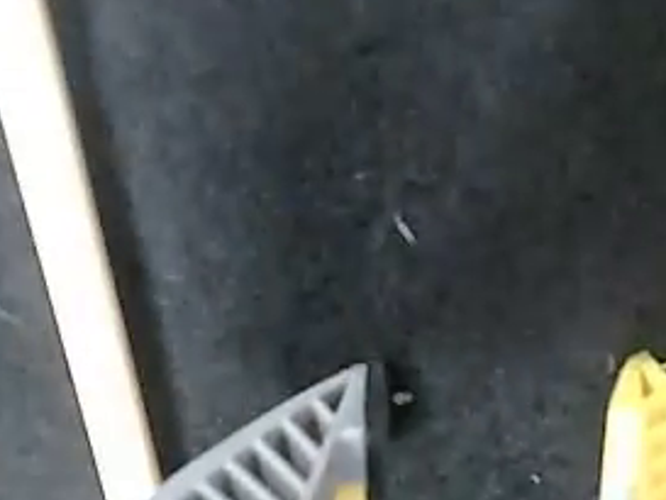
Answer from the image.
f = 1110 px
Estimate how far from the lens the black desk seen at (481, 28) is. Measure in millimeters. Answer: 99 mm
How far does the camera sit from point (628, 93)? Measure in millimeters. Answer: 101 mm
Quick one: depth of point (596, 425)? Measure in millimeters. Answer: 118 mm
Tell me how far into the scene point (306, 191) sits, measured from the camera. Measure in millimeters. Answer: 108 mm
Please tell me the depth of point (333, 367) as seen from the camera. Measure in millimeters. Answer: 117 mm
Say the depth of point (218, 498). Measure in millimeters. Answer: 103 mm
Checking: how far is point (203, 374) from my camera right now? Measure in millimeters. Answer: 118 mm
How far does point (254, 320) lie from the point of view of this shot? Measure in millimeters. Answer: 115 mm
